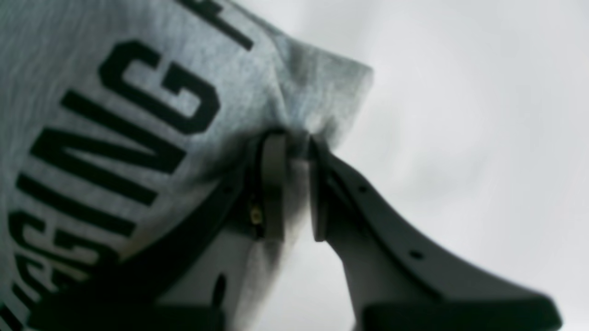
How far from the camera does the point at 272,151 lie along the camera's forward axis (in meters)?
0.091

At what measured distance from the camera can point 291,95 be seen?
10.9 cm

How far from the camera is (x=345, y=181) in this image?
84mm

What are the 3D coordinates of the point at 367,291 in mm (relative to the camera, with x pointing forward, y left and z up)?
(72, -21, -36)

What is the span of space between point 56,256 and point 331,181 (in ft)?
0.370

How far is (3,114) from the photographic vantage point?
0.299ft

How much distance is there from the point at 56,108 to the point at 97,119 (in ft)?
0.047

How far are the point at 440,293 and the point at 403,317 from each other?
0.013 meters

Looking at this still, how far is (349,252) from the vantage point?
0.080 metres

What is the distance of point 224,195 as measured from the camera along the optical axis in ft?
0.262

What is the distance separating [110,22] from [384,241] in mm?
126

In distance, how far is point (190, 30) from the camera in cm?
10.0

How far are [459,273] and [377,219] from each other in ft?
0.071

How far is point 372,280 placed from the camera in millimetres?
68

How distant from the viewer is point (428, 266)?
5.3cm

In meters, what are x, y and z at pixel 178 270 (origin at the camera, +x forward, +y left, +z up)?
(0.053, 0.025, -0.022)

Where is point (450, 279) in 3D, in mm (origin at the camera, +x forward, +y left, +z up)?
(50, -31, -23)

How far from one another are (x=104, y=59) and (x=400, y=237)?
0.393 feet
